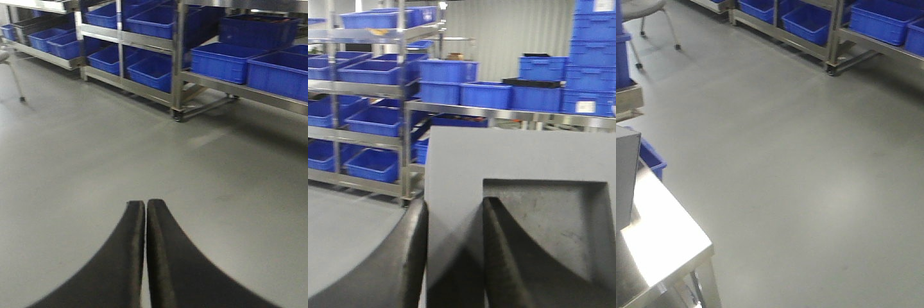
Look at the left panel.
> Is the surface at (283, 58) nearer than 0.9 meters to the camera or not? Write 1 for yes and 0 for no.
0
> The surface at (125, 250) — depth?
8.2 centimeters
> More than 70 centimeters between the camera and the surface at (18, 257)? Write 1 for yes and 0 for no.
1
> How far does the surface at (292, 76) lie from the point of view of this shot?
175.4 centimeters
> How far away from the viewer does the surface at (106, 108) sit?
253.0 centimeters
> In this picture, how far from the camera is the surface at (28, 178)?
170.2 centimeters
